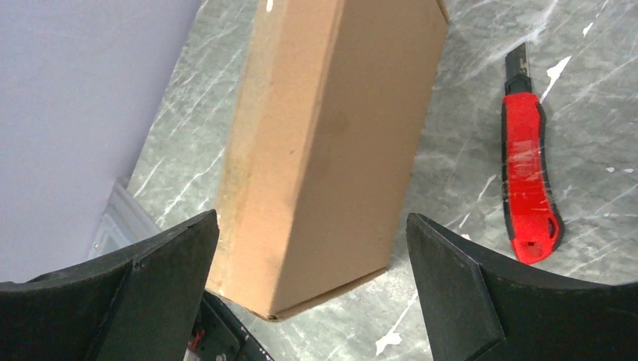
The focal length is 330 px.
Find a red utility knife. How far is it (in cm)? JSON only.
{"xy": [533, 217], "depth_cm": 25.6}
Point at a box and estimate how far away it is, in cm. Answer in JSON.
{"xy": [344, 56], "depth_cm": 18.4}
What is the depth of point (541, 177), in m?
0.258
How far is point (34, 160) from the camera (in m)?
0.483
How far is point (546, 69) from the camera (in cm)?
27.8
